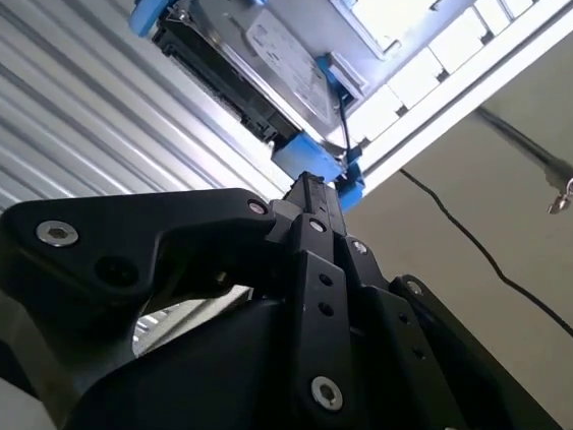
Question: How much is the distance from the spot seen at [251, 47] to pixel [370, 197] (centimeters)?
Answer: 117.2

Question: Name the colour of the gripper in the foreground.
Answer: Black

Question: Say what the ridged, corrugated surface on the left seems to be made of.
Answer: Metal

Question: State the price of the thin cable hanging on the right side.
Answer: I can't tell the cable's price from a photo.

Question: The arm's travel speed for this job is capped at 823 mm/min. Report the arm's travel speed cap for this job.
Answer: The arm's travel speed is capped at 823 mm/min.

